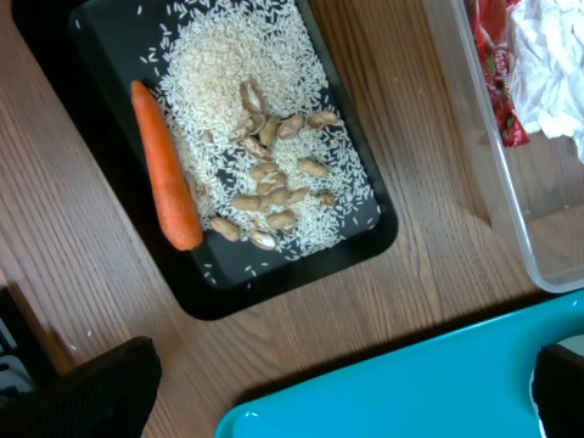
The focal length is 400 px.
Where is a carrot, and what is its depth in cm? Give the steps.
Location: (174, 206)
Opposite edges: (133, 82), (189, 249)
Size in the image = sqrt((189 - 133)^2 + (249 - 82)^2) = 176 px
Actual size: about 13.5 cm
Depth = focal length * actual size / size in the image = 400 * 13.5 / 176 = 30.7 cm
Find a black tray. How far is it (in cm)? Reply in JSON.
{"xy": [96, 101], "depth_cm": 30.2}
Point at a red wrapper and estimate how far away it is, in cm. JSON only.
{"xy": [483, 28], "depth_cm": 27.3}
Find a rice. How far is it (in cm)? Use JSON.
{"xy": [242, 41], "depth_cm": 29.7}
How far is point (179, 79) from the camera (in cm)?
30.1
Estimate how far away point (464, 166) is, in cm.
33.3
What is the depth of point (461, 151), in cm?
33.0
